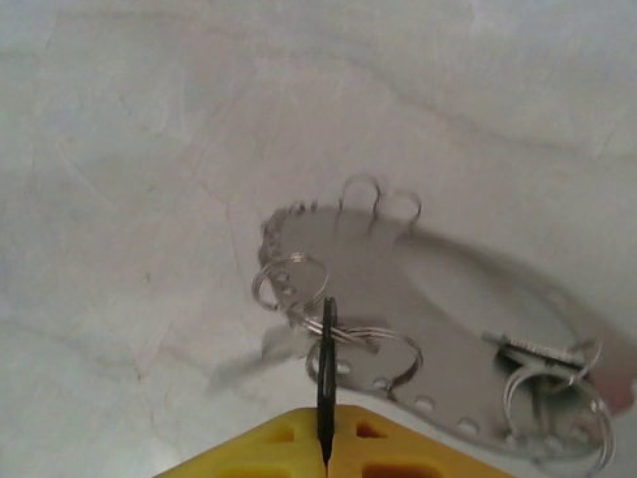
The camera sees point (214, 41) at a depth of 359 mm.
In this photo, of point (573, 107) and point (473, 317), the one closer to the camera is point (473, 317).
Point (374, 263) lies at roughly 250 mm from the camera.
